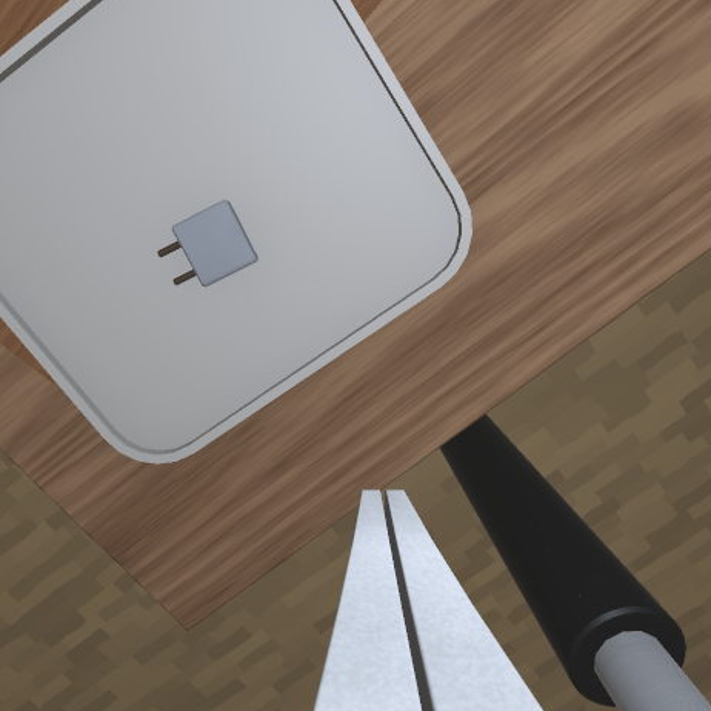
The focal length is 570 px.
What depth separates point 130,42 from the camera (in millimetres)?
325

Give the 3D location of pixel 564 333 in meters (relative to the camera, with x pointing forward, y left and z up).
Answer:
(0.387, -0.140, 0.015)

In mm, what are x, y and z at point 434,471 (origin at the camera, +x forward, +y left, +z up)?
(1312, -182, -270)

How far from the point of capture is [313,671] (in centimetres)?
141.3

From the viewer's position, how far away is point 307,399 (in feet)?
1.262

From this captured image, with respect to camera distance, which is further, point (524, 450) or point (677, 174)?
point (524, 450)

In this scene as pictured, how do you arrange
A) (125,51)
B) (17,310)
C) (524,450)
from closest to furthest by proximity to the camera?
(125,51) → (17,310) → (524,450)

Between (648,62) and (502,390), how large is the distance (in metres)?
0.217

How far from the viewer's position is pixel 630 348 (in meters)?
1.279

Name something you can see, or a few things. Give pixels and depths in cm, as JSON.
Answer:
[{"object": "charger", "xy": [211, 243], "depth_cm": 33.8}, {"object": "tray", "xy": [170, 140], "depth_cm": 33.8}]

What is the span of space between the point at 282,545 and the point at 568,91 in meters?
0.354

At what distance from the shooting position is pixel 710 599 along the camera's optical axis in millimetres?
1444

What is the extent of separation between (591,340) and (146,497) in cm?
110.7

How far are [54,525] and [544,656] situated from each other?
1.248 meters

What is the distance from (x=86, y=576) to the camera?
51.54 inches

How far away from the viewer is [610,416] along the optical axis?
51.65 inches

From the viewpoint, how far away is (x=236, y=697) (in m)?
1.415

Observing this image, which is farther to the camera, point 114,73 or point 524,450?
point 524,450
